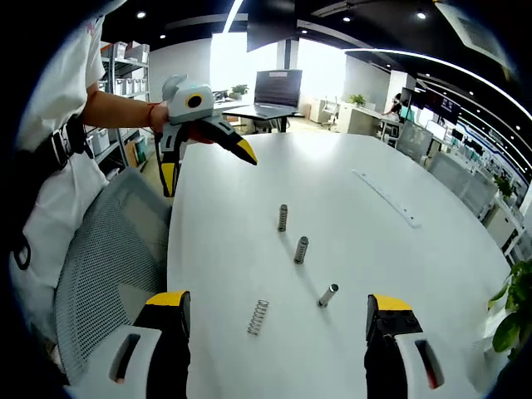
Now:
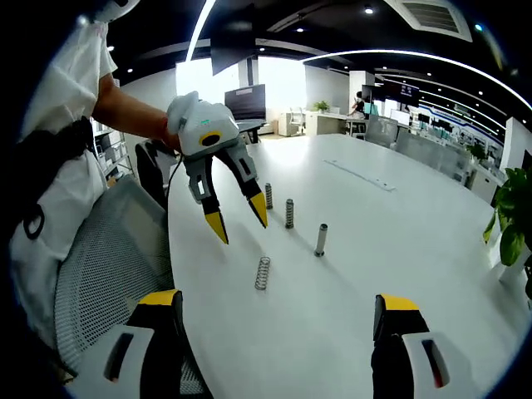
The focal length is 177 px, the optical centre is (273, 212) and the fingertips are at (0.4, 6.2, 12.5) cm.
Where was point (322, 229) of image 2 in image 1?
[331, 290]
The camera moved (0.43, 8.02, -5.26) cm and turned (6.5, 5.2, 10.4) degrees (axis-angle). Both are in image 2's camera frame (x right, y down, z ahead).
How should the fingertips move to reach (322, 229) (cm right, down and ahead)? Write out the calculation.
Match in image 1: (331, 290)
Lens distortion: too large to triangulate
Estimated depth ≈ 24.5 cm
Right of the camera = (x - centre x) * depth / focal length = (322 - 273) * 24.5 / 177 = 6.8 cm
Down from the camera = (y - centre y) * depth / focal length = (229 - 212) * 24.5 / 177 = 2.4 cm
Offset = (right, down, depth) - fingertips = (6.8, 2.4, 24.5) - (0.4, 6.2, 12.5) = (6.4, -3.8, 12.0) cm
Between the fingers? no
